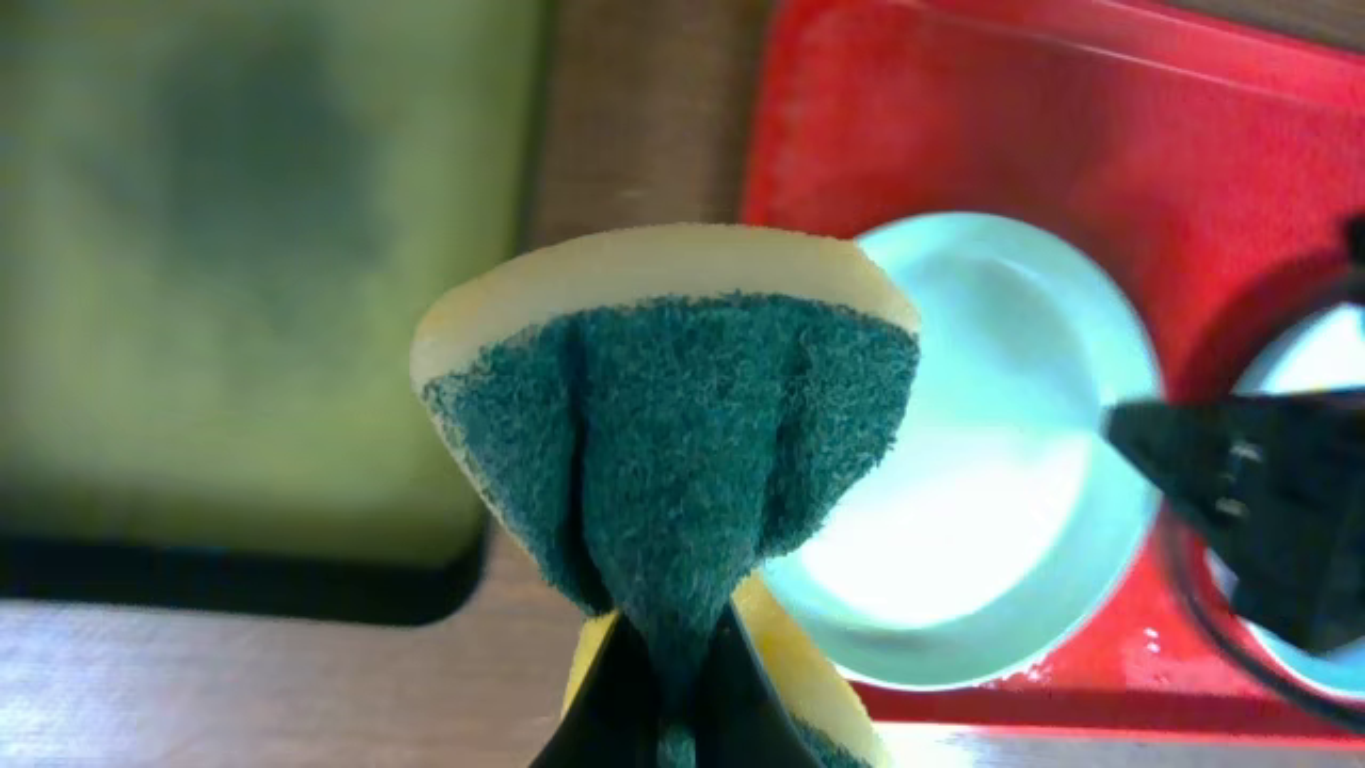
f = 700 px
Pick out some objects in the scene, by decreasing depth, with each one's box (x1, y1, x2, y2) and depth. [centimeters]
1. light blue plate: [1237, 305, 1365, 700]; 31.1 cm
2. red tray: [742, 0, 1365, 747]; 29.8 cm
3. light blue plate: [766, 213, 1160, 689]; 29.6 cm
4. green tray: [0, 0, 552, 621]; 23.2 cm

